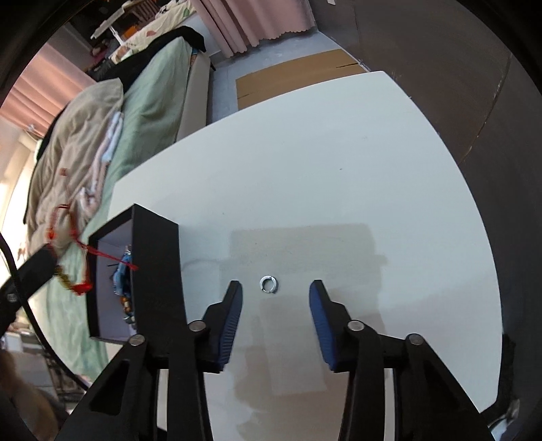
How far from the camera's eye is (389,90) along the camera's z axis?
0.515 ft

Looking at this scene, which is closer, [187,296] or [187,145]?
[187,296]

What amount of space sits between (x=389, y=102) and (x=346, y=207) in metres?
0.126

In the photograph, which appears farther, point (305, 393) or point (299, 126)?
point (299, 126)

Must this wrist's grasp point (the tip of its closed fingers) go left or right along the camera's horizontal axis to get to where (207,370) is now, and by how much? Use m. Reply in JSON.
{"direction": "left", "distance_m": 0.026}

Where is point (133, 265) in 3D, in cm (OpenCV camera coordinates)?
(-10.4, 2.4, 12.9)

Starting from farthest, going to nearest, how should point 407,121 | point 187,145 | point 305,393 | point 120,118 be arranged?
point 120,118, point 187,145, point 407,121, point 305,393

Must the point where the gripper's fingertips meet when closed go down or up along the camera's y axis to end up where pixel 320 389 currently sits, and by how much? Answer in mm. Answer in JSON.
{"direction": "down", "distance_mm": 73}

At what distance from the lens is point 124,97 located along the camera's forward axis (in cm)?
50.4

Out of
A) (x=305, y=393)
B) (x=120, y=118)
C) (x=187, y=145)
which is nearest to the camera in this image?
(x=305, y=393)

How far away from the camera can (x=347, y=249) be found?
0.453 feet

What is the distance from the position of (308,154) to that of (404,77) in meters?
0.742

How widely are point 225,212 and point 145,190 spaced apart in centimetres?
14.6

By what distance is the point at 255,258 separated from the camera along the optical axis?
160 mm

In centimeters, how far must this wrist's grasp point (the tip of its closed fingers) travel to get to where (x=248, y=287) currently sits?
3.3

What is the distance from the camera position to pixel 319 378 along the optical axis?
0.386ft

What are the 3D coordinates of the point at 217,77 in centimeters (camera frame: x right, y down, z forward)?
(-37.9, -104.9, 108.3)

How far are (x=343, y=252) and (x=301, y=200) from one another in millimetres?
51

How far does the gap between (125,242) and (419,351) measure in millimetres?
267

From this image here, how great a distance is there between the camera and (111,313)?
168mm

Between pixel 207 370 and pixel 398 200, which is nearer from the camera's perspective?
pixel 207 370

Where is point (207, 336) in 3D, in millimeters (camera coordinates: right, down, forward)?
(-27, 41, 74)

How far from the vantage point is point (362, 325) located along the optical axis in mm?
77

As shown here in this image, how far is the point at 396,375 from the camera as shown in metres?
0.058

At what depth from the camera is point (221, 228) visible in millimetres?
178

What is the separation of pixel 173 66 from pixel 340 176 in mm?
869

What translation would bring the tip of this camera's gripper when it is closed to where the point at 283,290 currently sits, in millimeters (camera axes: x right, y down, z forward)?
(6, 4, 17)
